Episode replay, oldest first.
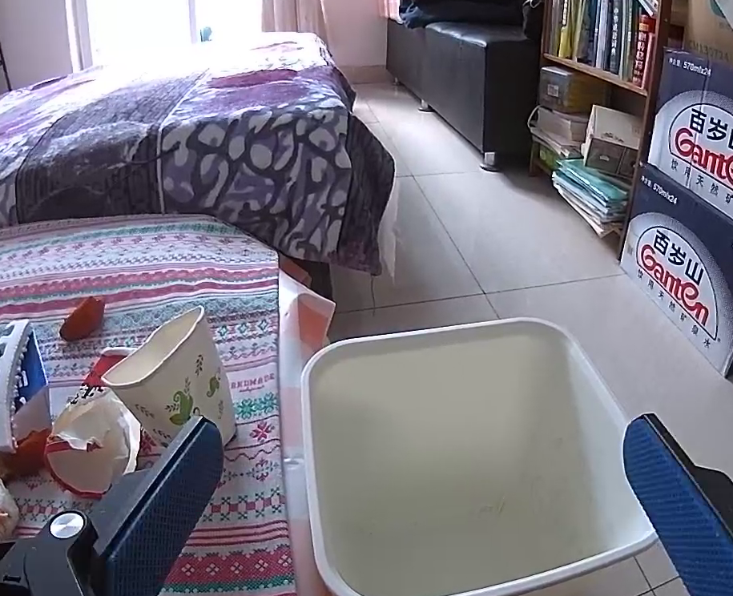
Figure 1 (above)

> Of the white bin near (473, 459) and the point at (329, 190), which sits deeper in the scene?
The point at (329, 190).
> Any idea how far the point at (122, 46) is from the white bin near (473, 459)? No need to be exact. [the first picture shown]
286 centimeters.
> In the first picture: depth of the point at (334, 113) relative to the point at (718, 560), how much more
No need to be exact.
64 centimeters.
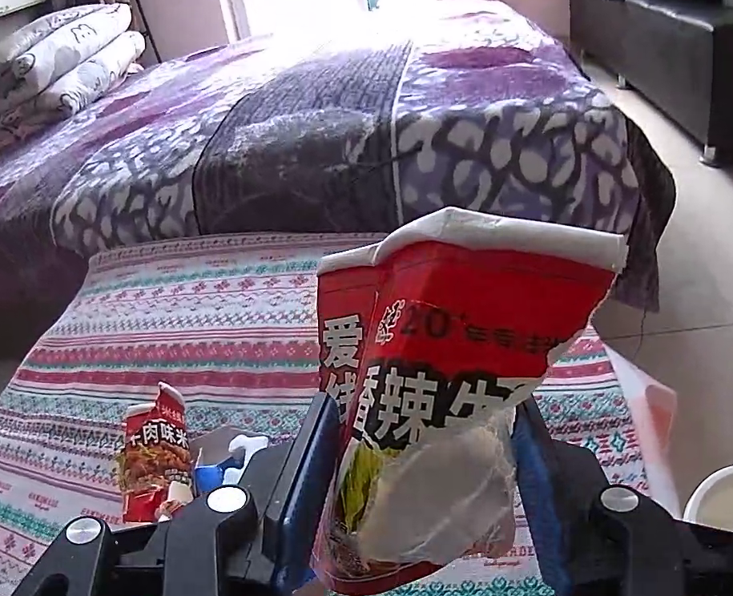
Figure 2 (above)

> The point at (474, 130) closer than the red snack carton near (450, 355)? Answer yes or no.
No.
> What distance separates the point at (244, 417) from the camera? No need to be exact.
36 centimeters.
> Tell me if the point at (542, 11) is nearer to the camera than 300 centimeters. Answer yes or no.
Yes.
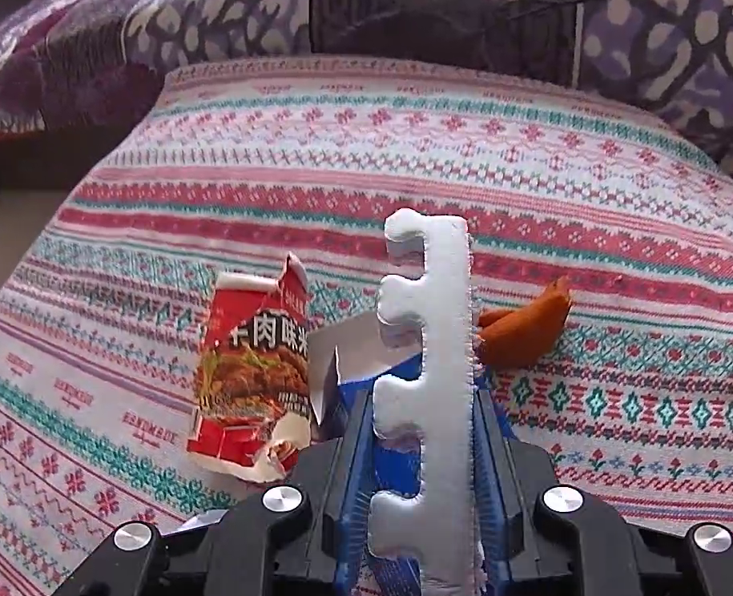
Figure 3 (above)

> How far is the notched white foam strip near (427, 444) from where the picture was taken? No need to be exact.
11 centimeters.
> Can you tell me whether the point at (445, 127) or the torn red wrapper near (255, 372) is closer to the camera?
The torn red wrapper near (255, 372).
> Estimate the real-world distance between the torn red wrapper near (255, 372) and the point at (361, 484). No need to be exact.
12 centimeters.
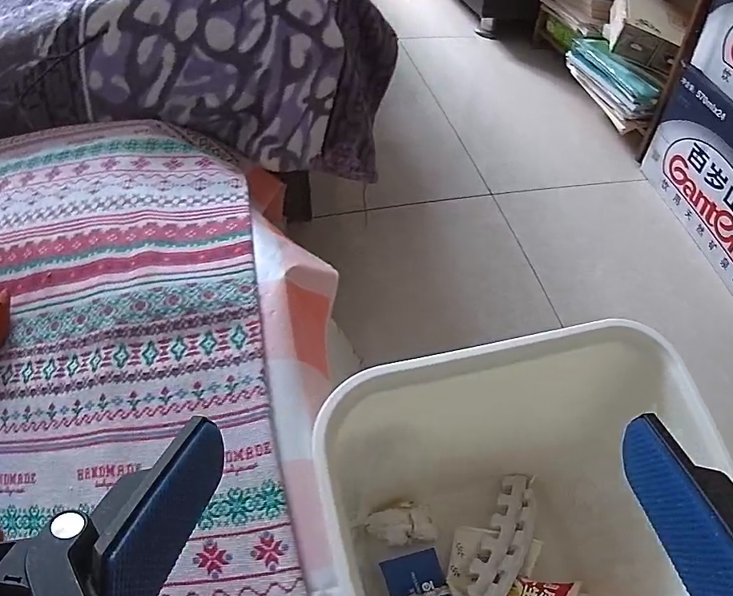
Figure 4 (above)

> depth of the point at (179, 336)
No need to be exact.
27 centimeters.
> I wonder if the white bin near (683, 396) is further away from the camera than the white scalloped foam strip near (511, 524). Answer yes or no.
No.
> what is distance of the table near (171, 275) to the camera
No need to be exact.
29 centimeters.
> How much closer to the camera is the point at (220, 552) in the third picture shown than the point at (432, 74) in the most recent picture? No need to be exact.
90 centimeters.
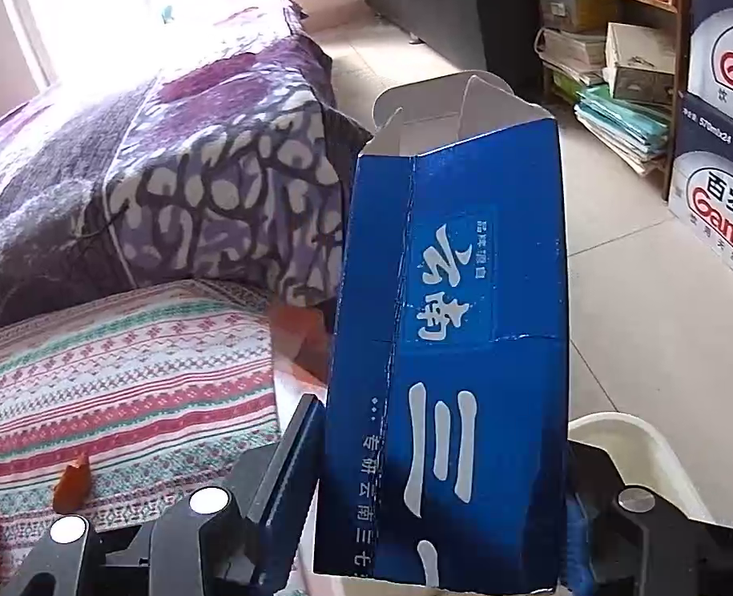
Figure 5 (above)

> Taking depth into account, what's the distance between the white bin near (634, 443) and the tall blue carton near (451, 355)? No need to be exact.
25 centimeters.
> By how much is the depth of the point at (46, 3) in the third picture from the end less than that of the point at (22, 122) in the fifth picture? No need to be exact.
31 centimeters.
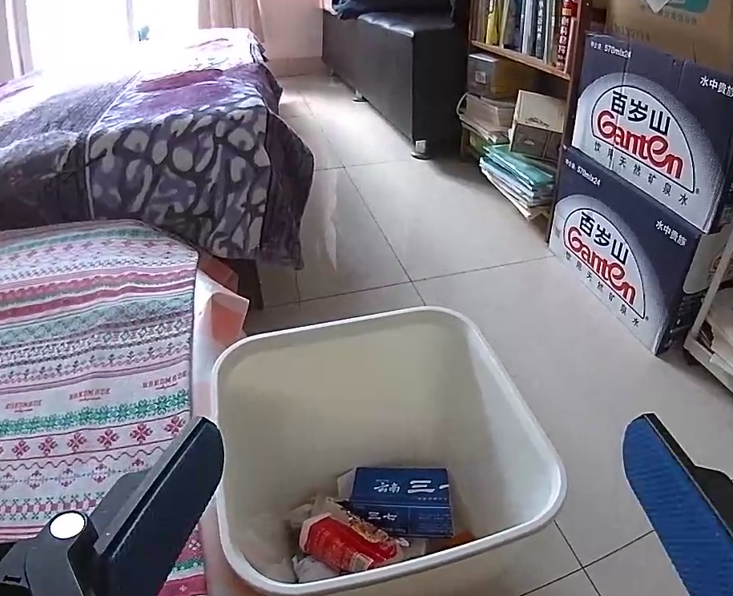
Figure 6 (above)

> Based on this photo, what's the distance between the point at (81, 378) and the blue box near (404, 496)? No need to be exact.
33 centimeters.
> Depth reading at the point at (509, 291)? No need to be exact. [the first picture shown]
90 centimeters.
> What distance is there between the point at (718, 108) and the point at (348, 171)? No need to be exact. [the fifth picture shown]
55 centimeters.
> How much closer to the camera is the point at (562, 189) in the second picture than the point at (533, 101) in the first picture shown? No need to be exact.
73 centimeters.
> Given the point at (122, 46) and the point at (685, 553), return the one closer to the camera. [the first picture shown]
The point at (685, 553).
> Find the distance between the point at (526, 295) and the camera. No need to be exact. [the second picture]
9 centimeters.
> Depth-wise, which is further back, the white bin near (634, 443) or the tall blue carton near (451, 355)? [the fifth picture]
The white bin.
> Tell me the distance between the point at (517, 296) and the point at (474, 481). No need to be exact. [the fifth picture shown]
4 centimeters.
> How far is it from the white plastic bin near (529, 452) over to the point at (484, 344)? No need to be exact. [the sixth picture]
10 centimeters.
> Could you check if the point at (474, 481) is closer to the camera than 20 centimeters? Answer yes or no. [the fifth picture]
Yes.
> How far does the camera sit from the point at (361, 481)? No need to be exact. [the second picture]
9 centimeters.
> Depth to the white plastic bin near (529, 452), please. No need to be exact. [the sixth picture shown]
33 centimeters.
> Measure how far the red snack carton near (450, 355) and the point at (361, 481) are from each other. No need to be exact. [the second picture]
3 centimeters.
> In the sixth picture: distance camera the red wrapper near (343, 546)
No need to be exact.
43 centimeters.
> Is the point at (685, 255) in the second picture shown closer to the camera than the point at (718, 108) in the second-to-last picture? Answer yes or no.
No.
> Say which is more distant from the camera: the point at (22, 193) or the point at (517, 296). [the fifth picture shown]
The point at (22, 193).
